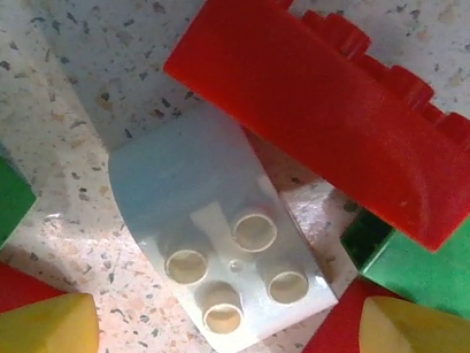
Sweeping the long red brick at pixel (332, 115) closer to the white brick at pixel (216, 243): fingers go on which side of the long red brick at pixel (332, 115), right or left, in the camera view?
right
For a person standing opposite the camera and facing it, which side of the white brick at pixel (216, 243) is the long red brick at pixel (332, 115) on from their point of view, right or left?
left
